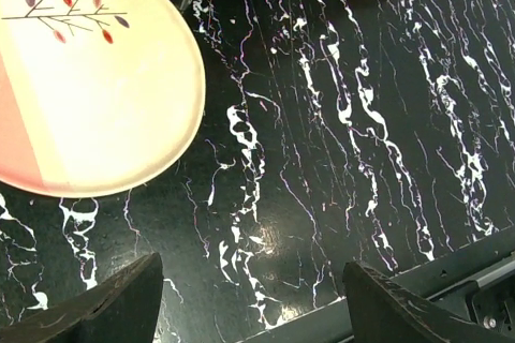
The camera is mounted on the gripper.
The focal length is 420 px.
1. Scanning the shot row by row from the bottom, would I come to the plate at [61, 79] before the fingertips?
No.
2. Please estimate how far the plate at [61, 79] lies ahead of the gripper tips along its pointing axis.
196mm.
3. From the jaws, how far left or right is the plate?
151mm left.
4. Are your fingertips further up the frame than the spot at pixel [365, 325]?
Yes.
